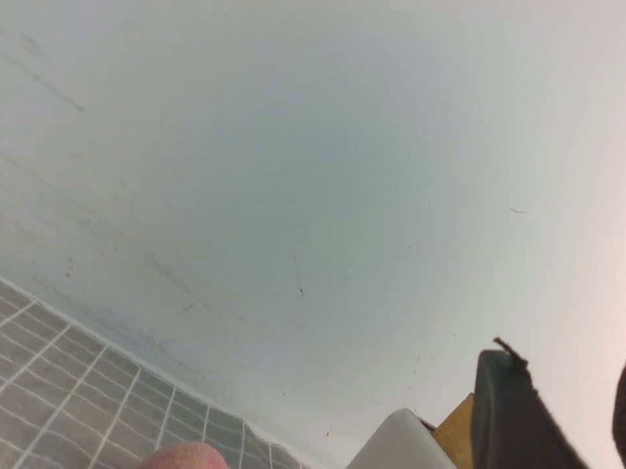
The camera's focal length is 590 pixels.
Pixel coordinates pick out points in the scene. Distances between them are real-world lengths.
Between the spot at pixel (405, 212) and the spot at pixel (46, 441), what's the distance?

Estimated: 43 cm.

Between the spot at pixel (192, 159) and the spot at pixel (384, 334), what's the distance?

Estimated: 32 cm.

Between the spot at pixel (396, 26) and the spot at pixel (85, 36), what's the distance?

Estimated: 32 cm.

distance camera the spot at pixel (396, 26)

It's roughly 62 cm from the lens.

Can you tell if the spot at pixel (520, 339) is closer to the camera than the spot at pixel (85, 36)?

Nope

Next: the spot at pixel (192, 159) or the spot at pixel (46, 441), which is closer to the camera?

the spot at pixel (46, 441)

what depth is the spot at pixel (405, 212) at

Close to 68 cm.

